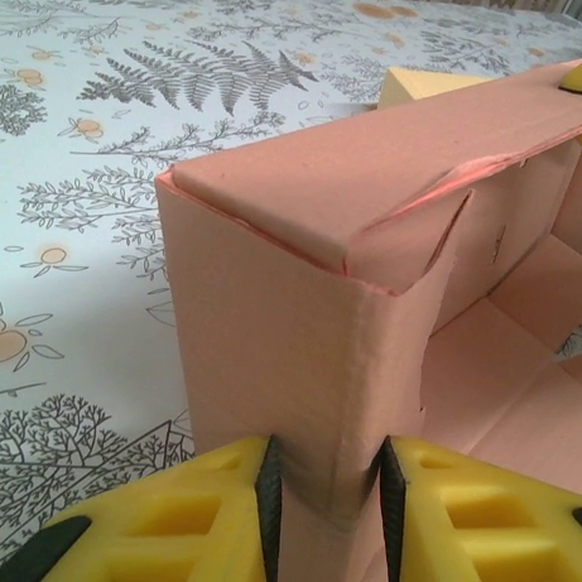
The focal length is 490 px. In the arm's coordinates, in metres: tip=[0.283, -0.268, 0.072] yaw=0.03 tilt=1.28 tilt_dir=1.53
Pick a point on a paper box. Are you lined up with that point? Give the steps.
Paper box: at (383, 272)
Going straight down, the gripper lands at: (330, 459)
Offset right in the picture ≈ -0.004 m
Offset up in the picture ≈ 0.003 m
Picture right, in the arm's axes = (cos(yaw), sin(yaw)) = (cos(0.03), sin(0.03)) = (1.000, 0.030)
Picture up, in the arm's axes = (-sin(yaw), cos(yaw)) = (-0.030, 1.000)
Move = offset right · picture right + offset up · picture up = -0.004 · (1.000, 0.030) + 0.003 · (-0.030, 1.000) = (-0.004, 0.003) m
New position = tip + move = (0.283, -0.268) + (-0.004, 0.003) = (0.279, -0.265) m
Distance to move = √((-0.004)² + 0.003²) = 0.005 m
Lined up (within 0.02 m)? 0.005 < 0.02, so yes
